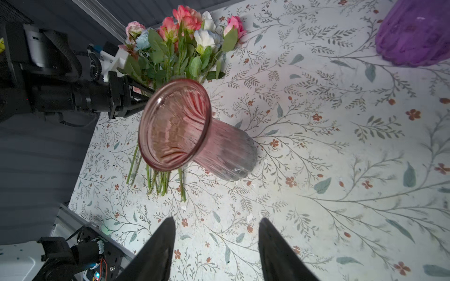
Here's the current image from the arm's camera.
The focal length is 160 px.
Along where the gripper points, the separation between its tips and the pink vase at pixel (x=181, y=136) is 138 mm.
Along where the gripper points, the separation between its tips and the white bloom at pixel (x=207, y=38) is 404 mm.
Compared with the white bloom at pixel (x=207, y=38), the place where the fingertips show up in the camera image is lower.
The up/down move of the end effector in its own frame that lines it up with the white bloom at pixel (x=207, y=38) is 117 mm up.
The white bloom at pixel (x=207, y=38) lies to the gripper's left.
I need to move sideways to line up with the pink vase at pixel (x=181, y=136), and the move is 46 mm left.
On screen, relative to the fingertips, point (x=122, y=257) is lower.
